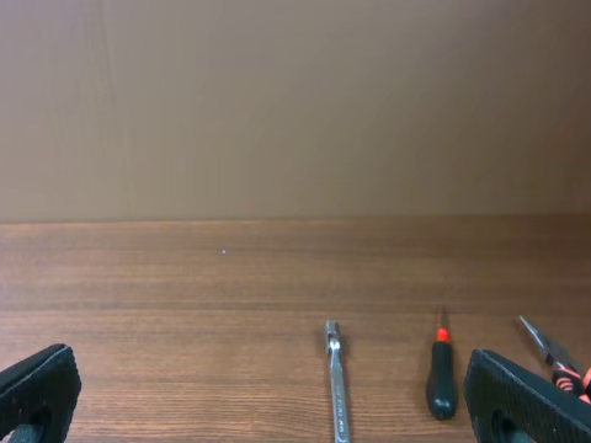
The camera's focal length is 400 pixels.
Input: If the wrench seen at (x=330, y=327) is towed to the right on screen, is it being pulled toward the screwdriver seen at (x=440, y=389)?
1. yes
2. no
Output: 1.
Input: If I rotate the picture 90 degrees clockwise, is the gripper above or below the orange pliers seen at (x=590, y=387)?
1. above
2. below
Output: 1.
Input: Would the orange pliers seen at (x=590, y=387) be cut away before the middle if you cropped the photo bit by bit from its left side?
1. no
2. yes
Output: 1.
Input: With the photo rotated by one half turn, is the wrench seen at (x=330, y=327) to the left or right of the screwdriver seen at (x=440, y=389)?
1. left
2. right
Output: 2.
